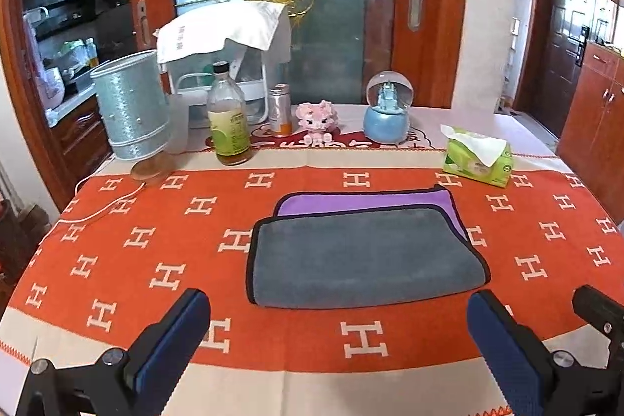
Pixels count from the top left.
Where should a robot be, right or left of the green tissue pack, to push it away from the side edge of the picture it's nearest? right
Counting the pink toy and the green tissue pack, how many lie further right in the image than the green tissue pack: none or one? none
